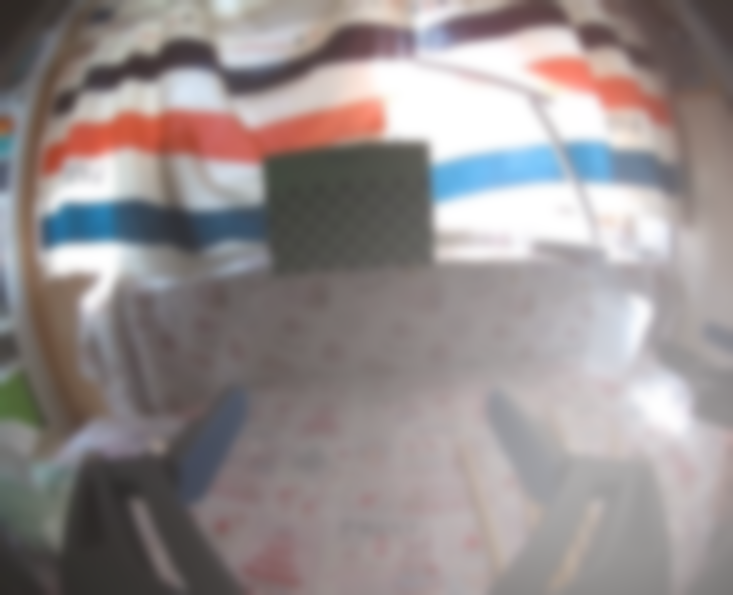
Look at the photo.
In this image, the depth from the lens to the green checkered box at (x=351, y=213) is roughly 11 inches.
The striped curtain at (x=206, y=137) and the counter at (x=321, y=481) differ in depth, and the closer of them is the counter.
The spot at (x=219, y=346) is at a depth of 14 inches.
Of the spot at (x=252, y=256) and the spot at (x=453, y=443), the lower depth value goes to the spot at (x=453, y=443).
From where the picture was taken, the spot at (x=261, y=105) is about 11 inches away.
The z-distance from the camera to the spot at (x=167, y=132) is 10 inches.
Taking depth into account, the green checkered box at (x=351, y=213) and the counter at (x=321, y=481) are 10 inches apart.
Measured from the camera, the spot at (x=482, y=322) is 13 inches away.
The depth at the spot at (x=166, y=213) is 12 inches.
